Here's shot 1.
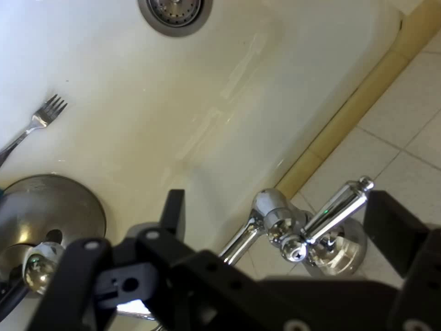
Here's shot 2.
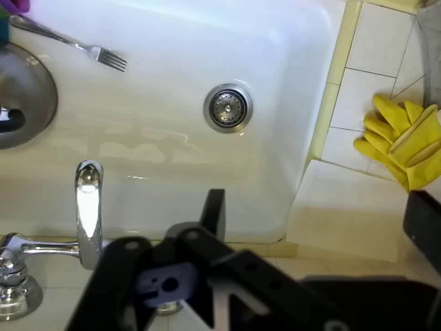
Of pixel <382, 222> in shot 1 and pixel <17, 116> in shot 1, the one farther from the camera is pixel <17, 116> in shot 1.
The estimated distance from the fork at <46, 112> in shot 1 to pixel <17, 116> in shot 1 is 47 millimeters.
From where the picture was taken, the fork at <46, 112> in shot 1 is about 528 millimeters away.
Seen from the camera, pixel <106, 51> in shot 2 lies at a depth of 681 millimeters.
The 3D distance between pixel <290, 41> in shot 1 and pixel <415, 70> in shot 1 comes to 205 millimeters.
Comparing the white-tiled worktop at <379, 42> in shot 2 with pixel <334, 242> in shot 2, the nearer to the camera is the white-tiled worktop at <379, 42> in shot 2.
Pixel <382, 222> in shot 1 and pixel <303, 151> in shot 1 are 318 millimeters apart.
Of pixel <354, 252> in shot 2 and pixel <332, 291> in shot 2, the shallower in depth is pixel <332, 291> in shot 2.
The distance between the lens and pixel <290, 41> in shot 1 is 538 millimeters.
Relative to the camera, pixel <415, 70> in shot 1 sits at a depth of 390 millimeters.
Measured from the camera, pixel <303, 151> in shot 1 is 458 millimeters away.
